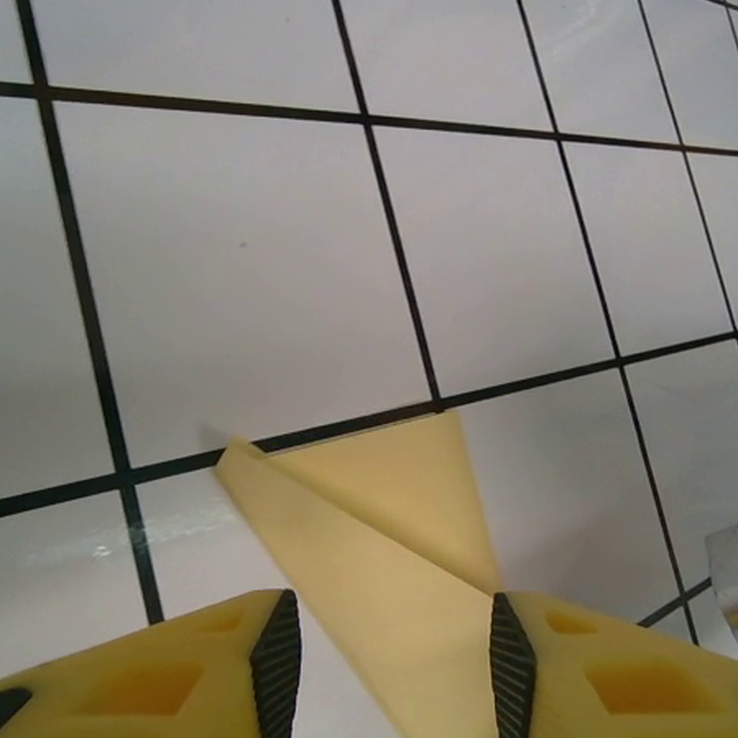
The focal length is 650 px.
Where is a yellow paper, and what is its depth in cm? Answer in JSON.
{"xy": [406, 622], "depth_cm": 19.1}
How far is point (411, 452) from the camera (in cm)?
20.4
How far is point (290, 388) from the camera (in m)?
0.186
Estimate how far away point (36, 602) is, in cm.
14.2
